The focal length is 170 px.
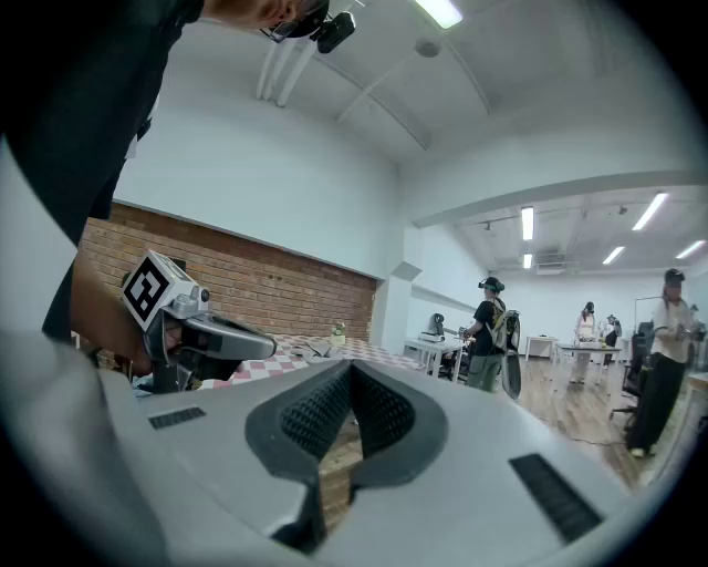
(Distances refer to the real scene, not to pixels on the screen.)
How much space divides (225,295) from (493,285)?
248.8cm

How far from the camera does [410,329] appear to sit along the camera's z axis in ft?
7.693

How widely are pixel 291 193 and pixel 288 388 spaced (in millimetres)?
1464

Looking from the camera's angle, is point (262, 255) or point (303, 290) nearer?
point (262, 255)

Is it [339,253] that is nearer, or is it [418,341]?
[339,253]

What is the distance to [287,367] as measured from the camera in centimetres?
69.1

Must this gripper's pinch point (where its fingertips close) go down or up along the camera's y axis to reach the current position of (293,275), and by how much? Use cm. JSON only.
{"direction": "up", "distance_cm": 9.9}

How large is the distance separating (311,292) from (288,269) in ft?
0.953

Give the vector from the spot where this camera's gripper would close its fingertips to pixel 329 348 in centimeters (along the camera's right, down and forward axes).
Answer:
(-14.0, 34.1, 81.6)

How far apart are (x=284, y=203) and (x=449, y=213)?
1.560 meters

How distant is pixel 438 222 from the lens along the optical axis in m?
1.708

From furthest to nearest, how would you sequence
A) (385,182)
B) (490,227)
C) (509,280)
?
(509,280) → (490,227) → (385,182)

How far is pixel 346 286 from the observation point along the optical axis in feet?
5.549

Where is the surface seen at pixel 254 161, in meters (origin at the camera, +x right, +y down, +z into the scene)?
(-0.778, -0.936, 1.023)

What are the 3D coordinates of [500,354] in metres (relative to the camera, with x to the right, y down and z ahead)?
(1.491, 0.759, 1.291)

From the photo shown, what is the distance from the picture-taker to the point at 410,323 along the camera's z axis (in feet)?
7.693

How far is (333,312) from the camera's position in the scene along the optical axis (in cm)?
158.7

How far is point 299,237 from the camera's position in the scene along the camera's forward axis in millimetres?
1260

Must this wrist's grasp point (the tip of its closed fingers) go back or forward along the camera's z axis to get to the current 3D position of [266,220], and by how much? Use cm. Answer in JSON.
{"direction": "forward", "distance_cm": 99.6}

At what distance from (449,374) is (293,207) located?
10.616 feet

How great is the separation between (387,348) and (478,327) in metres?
1.002

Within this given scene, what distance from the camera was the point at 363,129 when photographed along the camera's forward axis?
1.613 meters

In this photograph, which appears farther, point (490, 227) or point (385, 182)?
point (490, 227)

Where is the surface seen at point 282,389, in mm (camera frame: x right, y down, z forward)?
(-32, 48, 63)

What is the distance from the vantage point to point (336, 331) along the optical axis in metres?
1.261

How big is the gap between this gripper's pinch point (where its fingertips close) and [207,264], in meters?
1.359

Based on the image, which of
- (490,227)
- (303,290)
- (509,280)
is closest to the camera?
(303,290)
